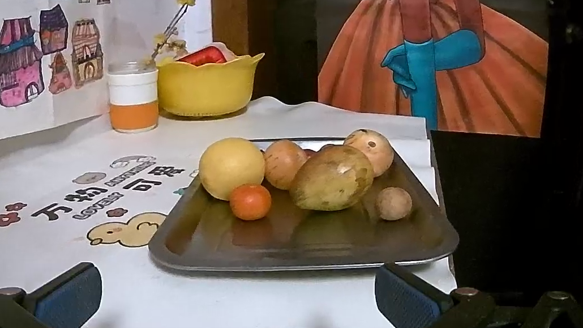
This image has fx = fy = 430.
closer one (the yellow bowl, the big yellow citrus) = big yellow citrus
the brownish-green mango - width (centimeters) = 6.5
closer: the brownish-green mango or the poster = brownish-green mango
